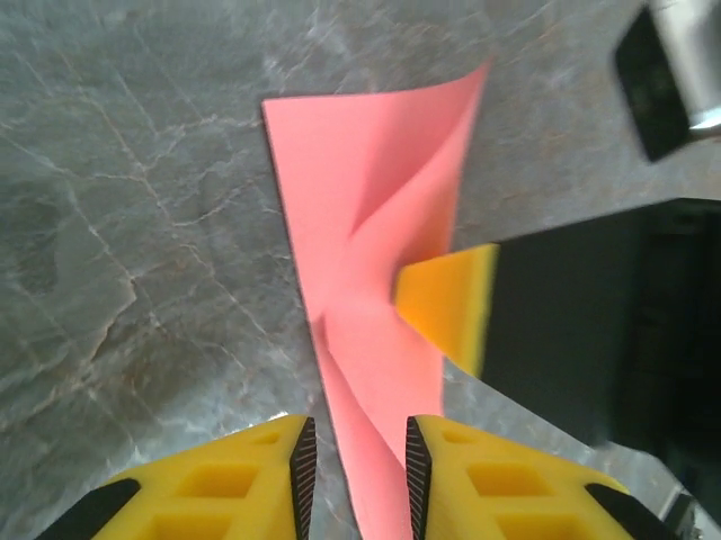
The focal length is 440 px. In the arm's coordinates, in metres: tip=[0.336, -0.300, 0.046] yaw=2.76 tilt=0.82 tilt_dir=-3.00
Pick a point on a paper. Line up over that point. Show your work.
Paper: pixel (372, 203)
Where the gripper would land: (273, 393)
Offset right in the picture ~ 0.036 m
Offset up in the picture ~ 0.052 m
Picture right, in the arm's axes = (cos(yaw), sin(yaw)) = (cos(2.76), sin(2.76)) = (-0.928, 0.372)
Picture up, in the arm's axes = (-sin(yaw), cos(yaw)) = (-0.372, -0.928)
Move = offset right * picture right + offset up * picture up = 0.036 * (-0.928, 0.372) + 0.052 * (-0.372, -0.928) = (-0.053, -0.035) m
New position = tip + move = (0.336, -0.300) + (-0.053, -0.035) = (0.283, -0.335) m
Length of the move = sqrt((-0.053)**2 + (-0.035)**2) = 0.064 m
Lined up before moving (within 0.02 m)? 0.064 >= 0.02, so no
